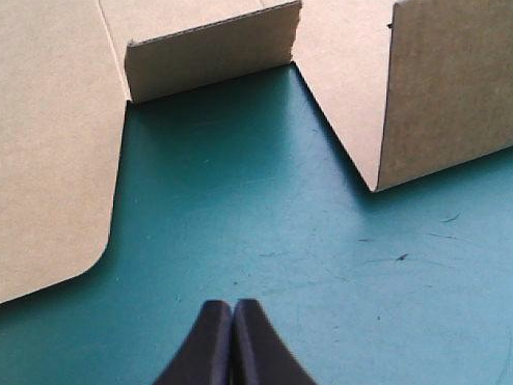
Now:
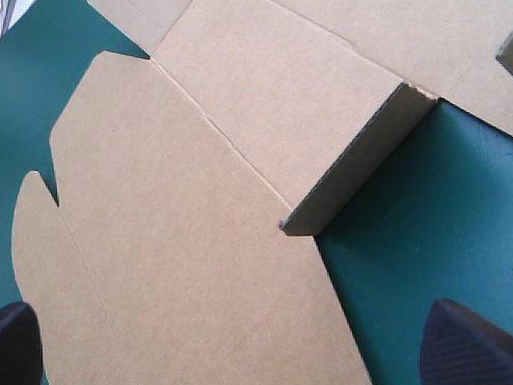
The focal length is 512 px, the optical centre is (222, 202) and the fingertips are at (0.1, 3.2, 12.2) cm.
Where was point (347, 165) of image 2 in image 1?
[203, 44]
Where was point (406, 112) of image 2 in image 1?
[274, 41]
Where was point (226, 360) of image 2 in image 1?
out of view
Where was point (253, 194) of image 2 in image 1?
[88, 37]
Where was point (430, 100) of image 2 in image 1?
[290, 54]
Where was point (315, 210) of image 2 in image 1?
[149, 67]
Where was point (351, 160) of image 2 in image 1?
[208, 42]
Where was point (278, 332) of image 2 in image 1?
[39, 164]
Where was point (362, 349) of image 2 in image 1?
[114, 213]
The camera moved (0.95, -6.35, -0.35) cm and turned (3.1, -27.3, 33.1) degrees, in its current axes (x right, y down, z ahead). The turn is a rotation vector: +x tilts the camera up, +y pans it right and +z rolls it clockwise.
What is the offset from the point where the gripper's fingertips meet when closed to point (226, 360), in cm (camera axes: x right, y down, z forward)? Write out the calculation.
Match in image 1: out of view, so can't triangulate
Estimated depth ≈ 32.2 cm
Right of the camera = (x - centre x) * depth / focal length = (226 - 222) * 32.2 / 512 = 0.3 cm
Down from the camera = (y - centre y) * depth / focal length = (360 - 202) * 32.2 / 512 = 9.9 cm
From the fingertips = (right, down, depth) - fingertips = (0.3, 9.9, 32.2) - (0.1, 3.2, 12.2) = (0.2, 6.7, 20.0) cm
Between the fingers? no
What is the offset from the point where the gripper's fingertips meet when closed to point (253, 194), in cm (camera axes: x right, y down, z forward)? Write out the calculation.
Match in image 1: (88, 37)
Lens distortion: small
Without the rotation = (88, 37) rotated by (-3.1, 27.3, -33.1) degrees = (266, 99)
Parallax in y = 99 - 194 = -95 px
Pixels from centre = 99 - 202 = -103 px
Depth = (focal length * move down - pixels from centre * move ahead) / parallax = (512 * (-6.35) - (-103) * (-0.35)) / (-95) = (-3251.2 - 36.05) / (-95) = -3287.25 / (-95) = 34.6 cm
Right of the camera = (x - centre x) * depth / focal length = (253 - 222) * 34.6 / 512 = 2.1 cm
Down from the camera = (y - centre y) * depth / focal length = (194 - 202) * 34.6 / 512 = -0.5 cm
From the fingertips = (right, down, depth) - fingertips = (2.1, -0.5, 34.6) - (0.1, 3.2, 12.2) = (2.0, -3.7, 22.4) cm
Between the fingers? no
